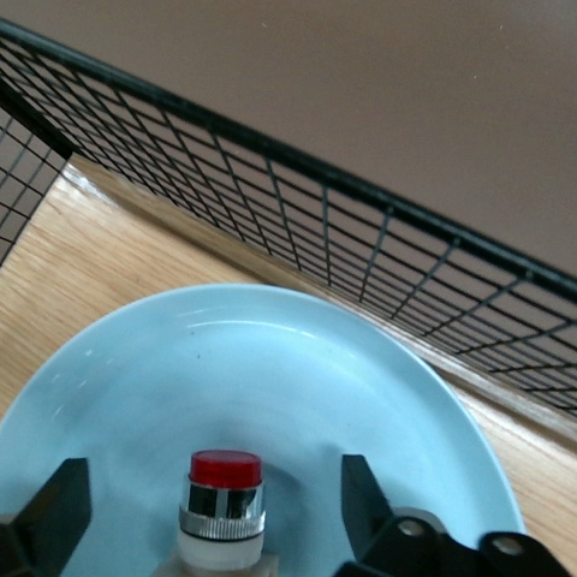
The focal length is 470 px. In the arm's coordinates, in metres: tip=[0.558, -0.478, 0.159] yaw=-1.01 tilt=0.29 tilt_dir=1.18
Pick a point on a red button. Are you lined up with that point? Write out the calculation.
Red button: at (222, 469)
Spot straight below the gripper: (217, 469)
Error right in the picture ≈ 0.008 m
Error up in the picture ≈ 0.005 m
Picture right, in the arm's axes = (cos(yaw), sin(yaw)) = (cos(-1.01), sin(-1.01)) = (0.532, -0.847)
Picture up, in the arm's axes = (-sin(yaw), cos(yaw)) = (0.847, 0.532)
Move = error right × picture right + error up × picture up = 0.008 × (0.532, -0.847) + 0.005 × (0.847, 0.532) = (0.008, -0.004) m
Target = tip + move = (0.558, -0.478) + (0.008, -0.004) = (0.566, -0.482) m
Distance to move = √(0.008² + (-0.004)²) = 0.009 m
Lined up (within 0.02 m)? 0.009 < 0.02, so yes
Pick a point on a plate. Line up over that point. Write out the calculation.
Plate: at (268, 372)
Spot straight below the gripper: (217, 469)
Error right in the picture ≈ 0.019 m
Error up in the picture ≈ 0.034 m
Picture right, in the arm's axes = (cos(yaw), sin(yaw)) = (cos(-1.01), sin(-1.01)) = (0.532, -0.847)
Picture up, in the arm's axes = (-sin(yaw), cos(yaw)) = (0.847, 0.532)
Move = error right × picture right + error up × picture up = 0.019 × (0.532, -0.847) + 0.034 × (0.847, 0.532) = (0.039, 0.002) m
Target = tip + move = (0.558, -0.478) + (0.039, 0.002) = (0.597, -0.476) m
Distance to move = √(0.039² + 0.002²) = 0.039 m
Already lined up (within 0.02 m)? 0.039 ≥ 0.02, so no
